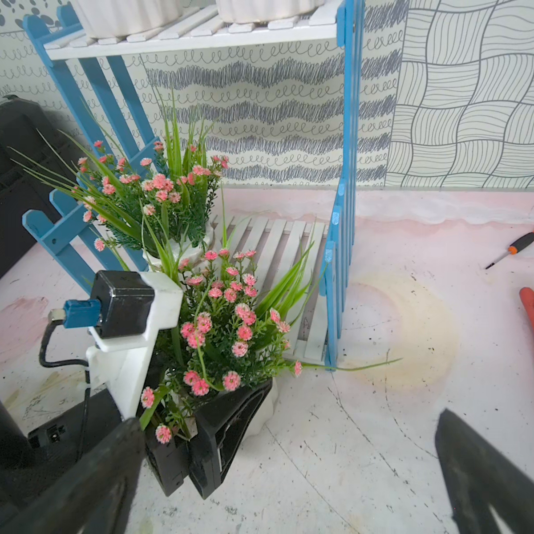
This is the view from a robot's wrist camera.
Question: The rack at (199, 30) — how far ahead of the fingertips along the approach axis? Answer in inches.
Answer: Approx. 8.6 inches.

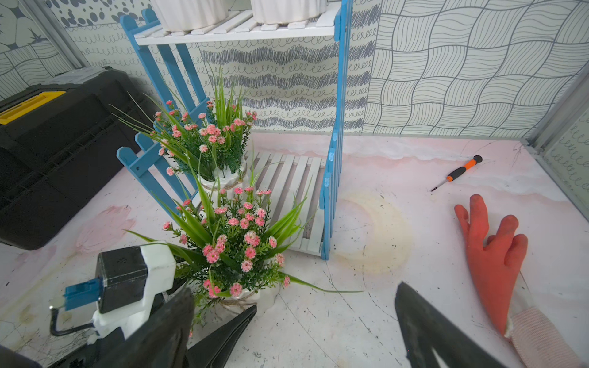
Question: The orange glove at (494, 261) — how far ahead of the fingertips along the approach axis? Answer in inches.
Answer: Approx. 5.7 inches.

